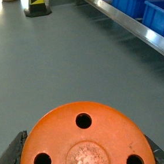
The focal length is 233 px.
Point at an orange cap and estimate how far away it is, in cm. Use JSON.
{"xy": [87, 159], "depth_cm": 6.9}
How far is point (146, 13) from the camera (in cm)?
168.8
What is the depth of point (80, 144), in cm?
7.2
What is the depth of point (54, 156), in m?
0.07
